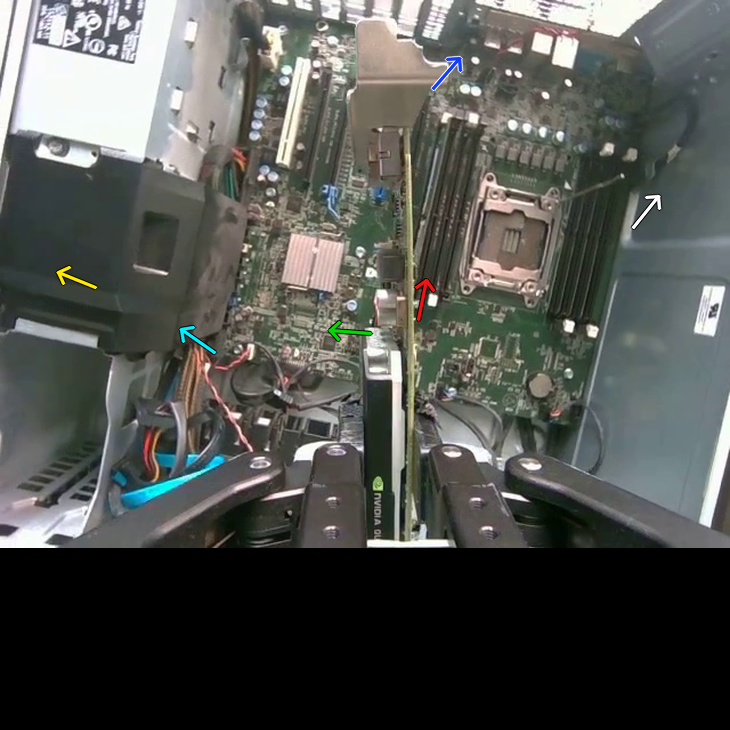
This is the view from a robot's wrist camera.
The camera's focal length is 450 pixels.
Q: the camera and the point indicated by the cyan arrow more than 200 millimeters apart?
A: yes
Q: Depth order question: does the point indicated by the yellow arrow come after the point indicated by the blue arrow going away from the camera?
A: no
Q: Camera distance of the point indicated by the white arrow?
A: 346 millimeters
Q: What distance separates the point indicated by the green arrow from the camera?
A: 375 millimeters
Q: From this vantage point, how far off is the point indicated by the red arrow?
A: 371 millimeters
